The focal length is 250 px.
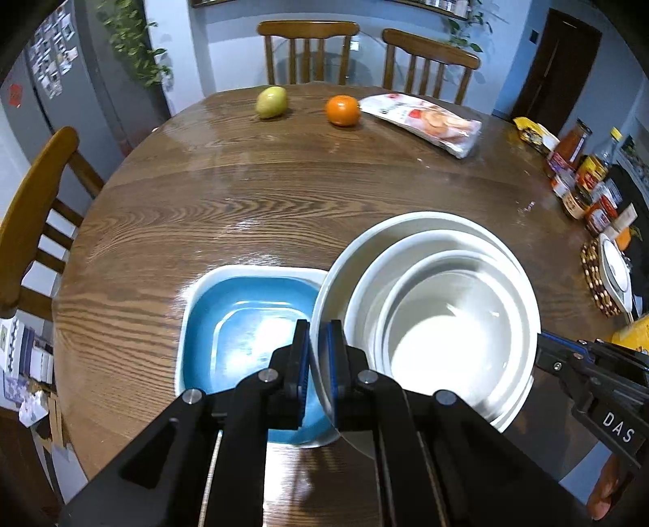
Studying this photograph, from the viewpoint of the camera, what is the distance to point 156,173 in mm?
316

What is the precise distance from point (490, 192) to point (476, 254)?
0.293m

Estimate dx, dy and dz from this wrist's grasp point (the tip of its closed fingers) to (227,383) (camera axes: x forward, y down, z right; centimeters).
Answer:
(4.5, 6.2, -8.0)

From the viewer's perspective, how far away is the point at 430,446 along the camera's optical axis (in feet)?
0.188

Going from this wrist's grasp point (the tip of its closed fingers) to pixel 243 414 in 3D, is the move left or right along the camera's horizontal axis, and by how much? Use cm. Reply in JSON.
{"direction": "left", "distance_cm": 2.3}

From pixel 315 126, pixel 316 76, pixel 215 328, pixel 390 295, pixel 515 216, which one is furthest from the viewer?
pixel 316 76

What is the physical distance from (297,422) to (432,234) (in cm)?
11.2

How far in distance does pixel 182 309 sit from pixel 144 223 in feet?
0.491

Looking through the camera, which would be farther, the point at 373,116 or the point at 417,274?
the point at 373,116

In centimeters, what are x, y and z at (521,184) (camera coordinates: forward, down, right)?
(35.5, -15.7, 37.9)

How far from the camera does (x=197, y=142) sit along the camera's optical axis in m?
0.354

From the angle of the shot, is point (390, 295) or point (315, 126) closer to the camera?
point (390, 295)

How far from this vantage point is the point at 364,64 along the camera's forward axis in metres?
1.008

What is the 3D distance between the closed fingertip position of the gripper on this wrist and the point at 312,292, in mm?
65

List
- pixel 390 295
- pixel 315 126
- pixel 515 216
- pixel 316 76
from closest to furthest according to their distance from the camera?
pixel 390 295 → pixel 515 216 → pixel 315 126 → pixel 316 76

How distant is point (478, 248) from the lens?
0.416ft

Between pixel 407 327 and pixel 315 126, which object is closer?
pixel 407 327

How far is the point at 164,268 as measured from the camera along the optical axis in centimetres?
23.6

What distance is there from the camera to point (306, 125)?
0.378m

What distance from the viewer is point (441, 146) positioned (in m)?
0.358

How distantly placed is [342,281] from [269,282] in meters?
0.097

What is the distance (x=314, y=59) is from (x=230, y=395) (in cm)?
130.7

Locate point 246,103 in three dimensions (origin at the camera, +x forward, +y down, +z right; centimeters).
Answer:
(42.7, -34.0, -16.8)

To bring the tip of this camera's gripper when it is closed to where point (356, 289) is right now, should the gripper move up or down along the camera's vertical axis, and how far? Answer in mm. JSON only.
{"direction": "up", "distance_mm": 23}

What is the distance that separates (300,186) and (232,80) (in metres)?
1.291

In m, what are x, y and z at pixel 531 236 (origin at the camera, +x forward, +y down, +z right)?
(0.290, -0.044, 0.322)

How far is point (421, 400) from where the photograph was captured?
2.80 inches
